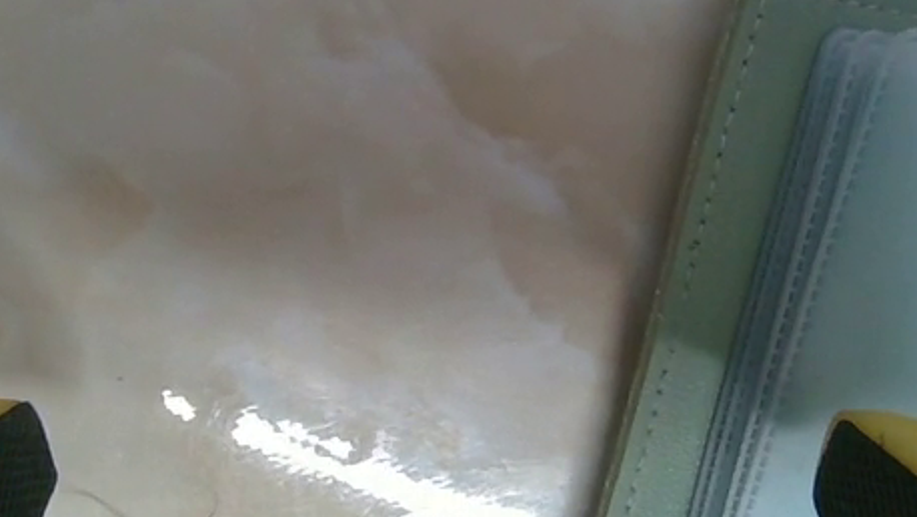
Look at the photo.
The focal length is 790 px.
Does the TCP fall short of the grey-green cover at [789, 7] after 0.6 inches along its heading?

Yep.

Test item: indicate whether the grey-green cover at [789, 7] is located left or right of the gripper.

Should be right.

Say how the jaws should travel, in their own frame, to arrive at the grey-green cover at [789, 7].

It's 1.8 inches to the right, 1.8 inches up and 1.3 inches forward in the gripper's frame.

